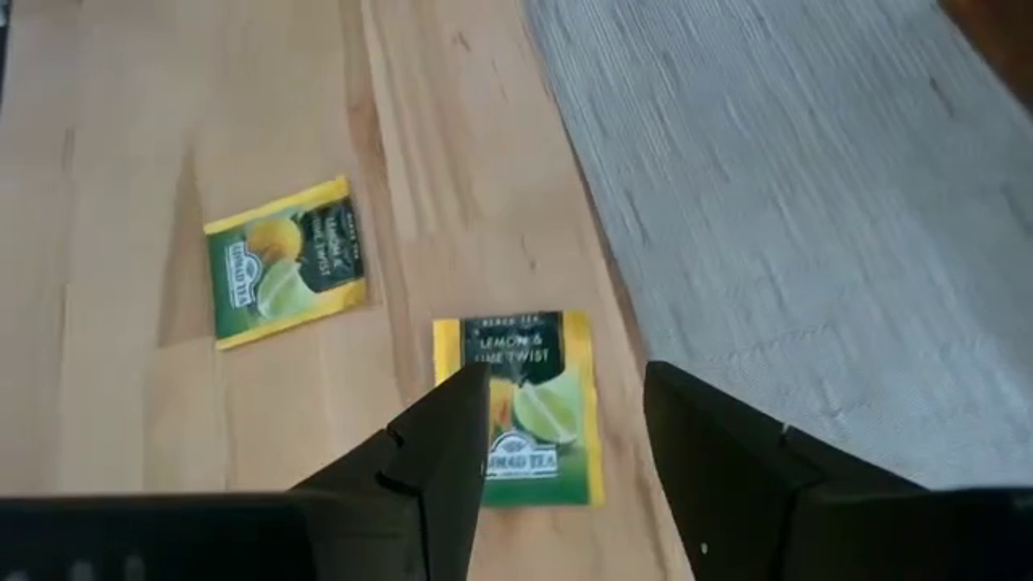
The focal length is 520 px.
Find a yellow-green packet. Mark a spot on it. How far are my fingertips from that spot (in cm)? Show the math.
Where the fingertips would meet: pixel (576, 381), depth ≈ 10.9 cm
Yellow-green packet: pixel (284, 252), depth ≈ 24.4 cm
Ahead = object depth - fingertip depth = 24.4 - 10.9 = 13.5 cm
Right of the fingertips ≈ -12.4 cm
Down from the fingertips ≈ -3.7 cm
Total distance = √(ahead² + right² + down²) = √(13.5² + (-12.4)² + (-3.7)²) = 18.7 cm
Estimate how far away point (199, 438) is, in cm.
22.4
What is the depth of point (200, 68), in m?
0.287
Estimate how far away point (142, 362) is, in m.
0.239
